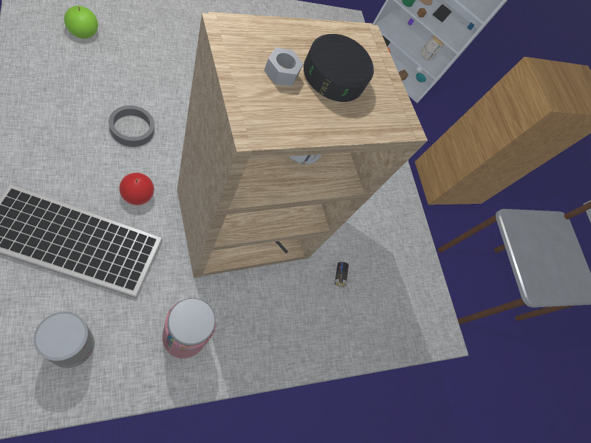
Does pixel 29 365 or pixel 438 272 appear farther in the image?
pixel 438 272

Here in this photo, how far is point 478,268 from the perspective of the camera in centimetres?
228.4

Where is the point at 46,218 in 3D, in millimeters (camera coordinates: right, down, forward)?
(-472, -6, 799)

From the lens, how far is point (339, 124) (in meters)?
0.517

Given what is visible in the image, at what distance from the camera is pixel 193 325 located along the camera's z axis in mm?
673

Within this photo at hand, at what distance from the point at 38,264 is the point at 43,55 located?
1.665ft

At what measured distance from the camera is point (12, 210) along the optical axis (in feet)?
2.577

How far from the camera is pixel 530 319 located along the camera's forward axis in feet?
7.386

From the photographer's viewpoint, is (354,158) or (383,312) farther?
(383,312)

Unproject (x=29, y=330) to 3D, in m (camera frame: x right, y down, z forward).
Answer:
(-0.460, 0.189, 0.731)

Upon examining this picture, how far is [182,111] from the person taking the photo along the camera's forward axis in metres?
1.011

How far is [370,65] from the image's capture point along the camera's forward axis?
20.74 inches

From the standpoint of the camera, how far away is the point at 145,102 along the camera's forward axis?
990 millimetres

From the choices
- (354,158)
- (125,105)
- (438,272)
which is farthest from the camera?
(438,272)

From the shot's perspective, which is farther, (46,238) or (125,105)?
(125,105)

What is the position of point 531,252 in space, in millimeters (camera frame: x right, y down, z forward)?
(1017, 132, 1817)

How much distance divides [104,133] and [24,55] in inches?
10.14

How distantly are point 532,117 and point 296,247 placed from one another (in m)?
1.335

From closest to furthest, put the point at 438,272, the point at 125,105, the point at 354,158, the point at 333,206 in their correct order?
the point at 354,158
the point at 333,206
the point at 125,105
the point at 438,272

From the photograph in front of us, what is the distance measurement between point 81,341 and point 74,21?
0.727m

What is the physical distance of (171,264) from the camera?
0.853 metres

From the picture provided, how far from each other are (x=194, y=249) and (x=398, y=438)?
1.442 m

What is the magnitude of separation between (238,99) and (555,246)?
1.872 meters
